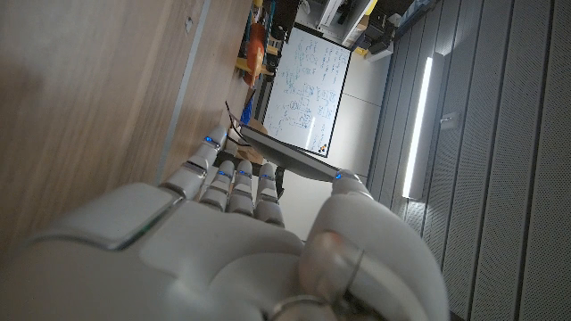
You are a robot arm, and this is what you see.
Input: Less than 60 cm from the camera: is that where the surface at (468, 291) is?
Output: no
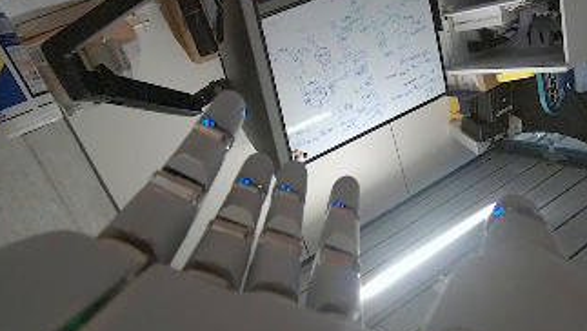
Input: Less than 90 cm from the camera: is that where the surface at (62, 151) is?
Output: no
